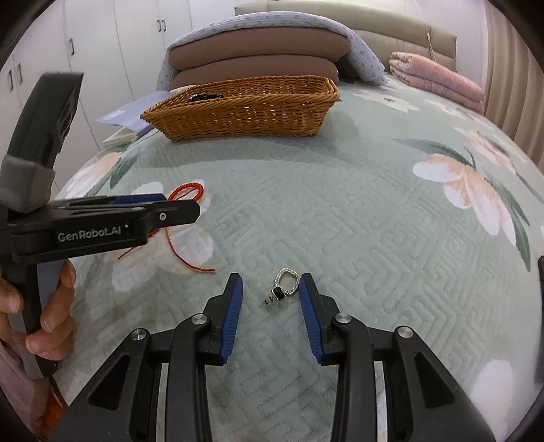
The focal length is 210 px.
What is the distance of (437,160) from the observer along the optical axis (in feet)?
0.687

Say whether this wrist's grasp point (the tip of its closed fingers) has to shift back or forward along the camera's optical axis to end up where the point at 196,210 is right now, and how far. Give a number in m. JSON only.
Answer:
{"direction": "forward", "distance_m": 0.021}

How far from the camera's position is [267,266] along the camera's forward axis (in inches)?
5.25

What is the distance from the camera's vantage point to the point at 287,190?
18.2 cm

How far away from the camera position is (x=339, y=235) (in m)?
0.144

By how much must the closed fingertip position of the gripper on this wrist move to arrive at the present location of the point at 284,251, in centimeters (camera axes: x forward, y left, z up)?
(1.1, -0.8, 2.0)

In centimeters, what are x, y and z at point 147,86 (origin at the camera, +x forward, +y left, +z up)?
(104.9, 88.8, 100.8)

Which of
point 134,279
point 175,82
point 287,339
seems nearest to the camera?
point 287,339

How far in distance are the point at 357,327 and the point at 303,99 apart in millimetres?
215

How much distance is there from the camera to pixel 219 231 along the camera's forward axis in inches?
6.20

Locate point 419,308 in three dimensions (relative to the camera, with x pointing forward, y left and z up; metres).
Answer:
(0.100, -0.093, -0.052)

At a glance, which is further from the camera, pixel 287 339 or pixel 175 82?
pixel 175 82

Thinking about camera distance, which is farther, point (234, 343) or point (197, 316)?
point (234, 343)

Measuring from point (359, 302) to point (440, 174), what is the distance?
20.5 centimetres

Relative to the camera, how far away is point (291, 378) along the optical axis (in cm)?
8.6

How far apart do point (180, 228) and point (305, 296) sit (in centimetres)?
11.8

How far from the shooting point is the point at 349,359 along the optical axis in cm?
5.4

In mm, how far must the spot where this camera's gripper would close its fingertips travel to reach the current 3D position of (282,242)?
31

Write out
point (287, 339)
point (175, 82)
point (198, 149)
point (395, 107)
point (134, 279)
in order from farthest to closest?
point (175, 82)
point (395, 107)
point (198, 149)
point (134, 279)
point (287, 339)

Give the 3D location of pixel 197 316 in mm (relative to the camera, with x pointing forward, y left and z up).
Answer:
(74, 29, -36)

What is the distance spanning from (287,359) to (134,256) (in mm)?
140

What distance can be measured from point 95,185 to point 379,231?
1.257 ft

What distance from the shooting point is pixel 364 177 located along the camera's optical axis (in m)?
0.187

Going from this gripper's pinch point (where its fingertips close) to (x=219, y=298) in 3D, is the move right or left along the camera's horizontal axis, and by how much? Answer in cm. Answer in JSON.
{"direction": "left", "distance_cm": 2.5}

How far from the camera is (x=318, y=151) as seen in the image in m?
0.226

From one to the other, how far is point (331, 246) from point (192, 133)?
25.5 cm

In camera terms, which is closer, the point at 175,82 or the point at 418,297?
the point at 418,297
